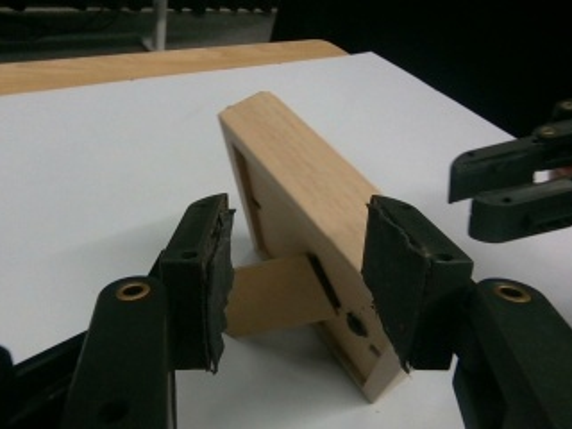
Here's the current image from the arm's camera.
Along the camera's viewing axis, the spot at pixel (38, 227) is 0.231m out.
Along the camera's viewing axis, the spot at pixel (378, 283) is 0.095m out.
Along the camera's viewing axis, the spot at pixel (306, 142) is 0.159m out.
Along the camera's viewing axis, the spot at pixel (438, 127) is 0.487m out.
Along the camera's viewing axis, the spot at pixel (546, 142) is 0.178m out.
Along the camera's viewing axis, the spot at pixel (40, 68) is 0.391m out.
